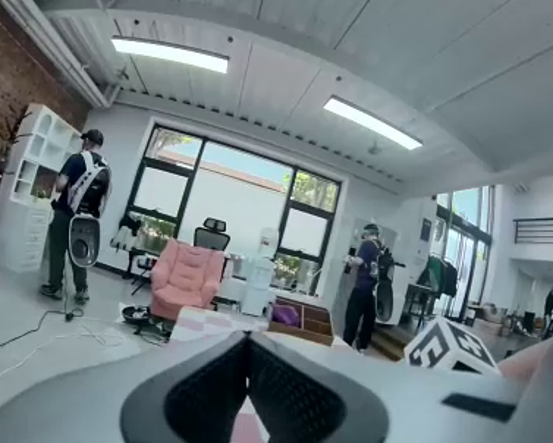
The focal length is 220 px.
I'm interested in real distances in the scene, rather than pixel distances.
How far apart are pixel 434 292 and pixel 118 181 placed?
6288mm

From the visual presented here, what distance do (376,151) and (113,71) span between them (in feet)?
12.51

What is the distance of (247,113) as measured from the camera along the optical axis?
3.17m

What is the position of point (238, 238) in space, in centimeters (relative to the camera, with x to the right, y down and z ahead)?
(-63.9, 28.6, 367.6)

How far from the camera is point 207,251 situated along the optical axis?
7.738 ft

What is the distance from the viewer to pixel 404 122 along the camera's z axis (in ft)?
8.10

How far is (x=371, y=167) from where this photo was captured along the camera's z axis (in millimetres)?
3984

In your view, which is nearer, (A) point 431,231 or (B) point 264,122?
(B) point 264,122

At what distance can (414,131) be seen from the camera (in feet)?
8.44

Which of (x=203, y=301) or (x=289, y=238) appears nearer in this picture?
(x=203, y=301)

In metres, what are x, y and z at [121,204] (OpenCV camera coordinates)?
(-2.401, -0.274, 2.937)

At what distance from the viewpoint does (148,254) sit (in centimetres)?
314.2

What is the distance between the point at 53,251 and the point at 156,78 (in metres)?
2.59

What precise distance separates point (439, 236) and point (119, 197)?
630.1 cm

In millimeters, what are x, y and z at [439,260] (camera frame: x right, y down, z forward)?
(3485, 804, 4239)

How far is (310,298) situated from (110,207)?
3.51 meters

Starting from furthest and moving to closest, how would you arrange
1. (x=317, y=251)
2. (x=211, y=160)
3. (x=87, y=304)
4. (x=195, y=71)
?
(x=317, y=251)
(x=211, y=160)
(x=195, y=71)
(x=87, y=304)

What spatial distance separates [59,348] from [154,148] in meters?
3.24

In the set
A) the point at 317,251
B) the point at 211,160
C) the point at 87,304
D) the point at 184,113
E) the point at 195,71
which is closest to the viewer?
the point at 87,304

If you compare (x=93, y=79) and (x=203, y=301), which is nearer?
(x=203, y=301)

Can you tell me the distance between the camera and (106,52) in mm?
1930

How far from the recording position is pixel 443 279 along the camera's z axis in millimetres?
4137

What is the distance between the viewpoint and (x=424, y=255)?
433.4cm
